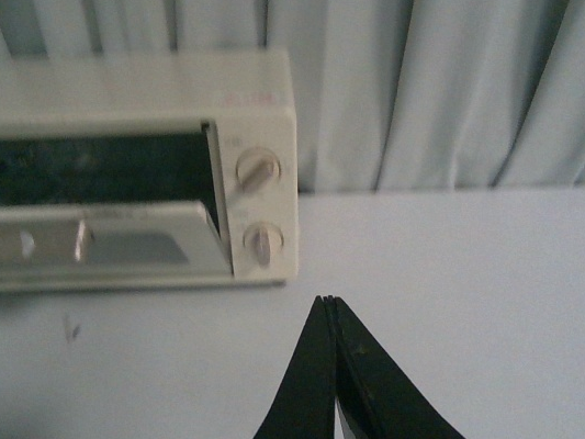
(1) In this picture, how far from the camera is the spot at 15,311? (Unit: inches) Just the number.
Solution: 17.1
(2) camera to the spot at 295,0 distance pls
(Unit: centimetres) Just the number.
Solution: 45.9
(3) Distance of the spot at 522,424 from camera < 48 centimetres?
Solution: yep
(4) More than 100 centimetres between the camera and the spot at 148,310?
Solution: nope
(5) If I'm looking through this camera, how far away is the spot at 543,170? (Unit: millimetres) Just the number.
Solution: 611
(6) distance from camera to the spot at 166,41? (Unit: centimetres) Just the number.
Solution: 48.3
